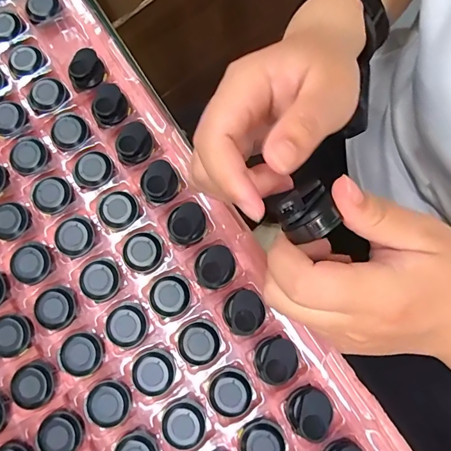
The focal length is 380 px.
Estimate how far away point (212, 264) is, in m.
0.257
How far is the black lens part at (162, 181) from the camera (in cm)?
27.9
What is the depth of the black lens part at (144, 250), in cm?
27.2
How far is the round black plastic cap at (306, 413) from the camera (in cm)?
24.1
